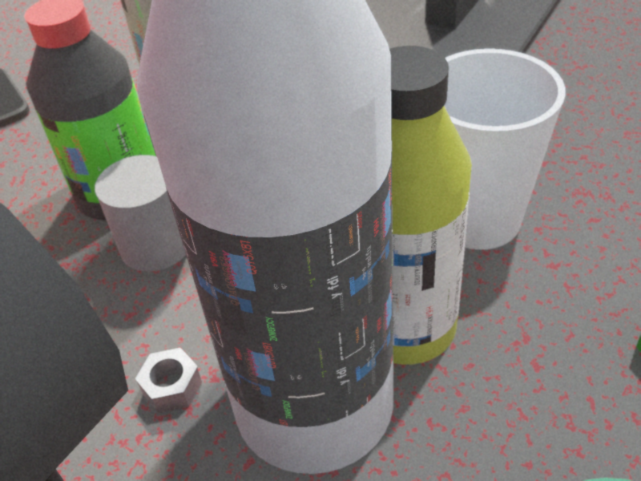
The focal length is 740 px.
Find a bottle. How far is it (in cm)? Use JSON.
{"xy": [82, 99], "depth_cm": 39.2}
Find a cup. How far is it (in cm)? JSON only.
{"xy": [505, 149], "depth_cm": 35.1}
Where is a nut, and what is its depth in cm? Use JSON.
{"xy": [165, 368], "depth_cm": 36.6}
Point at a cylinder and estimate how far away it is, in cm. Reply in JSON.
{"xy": [140, 213], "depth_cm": 39.0}
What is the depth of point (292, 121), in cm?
19.4
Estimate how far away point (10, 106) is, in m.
0.53
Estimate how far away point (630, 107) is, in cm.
49.2
